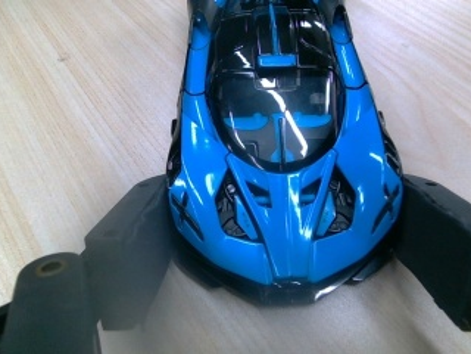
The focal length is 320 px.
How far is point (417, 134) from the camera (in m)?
0.12
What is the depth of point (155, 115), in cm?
13.2
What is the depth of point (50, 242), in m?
0.11
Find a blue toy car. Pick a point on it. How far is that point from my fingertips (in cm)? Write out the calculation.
Where the fingertips would meet: pixel (279, 201), depth: about 11.2 cm
Blue toy car: pixel (283, 170), depth: about 8.1 cm
Forward = object depth - fingertip depth = 8.1 - 11.2 = -3.1 cm
Right of the fingertips: about -0.1 cm
Down from the fingertips: about -1.0 cm
Straight-line distance = sqrt(forward^2 + right^2 + down^2) = sqrt((-3.1)^2 + (-0.1)^2 + (-1.0)^2) = 3.3 cm
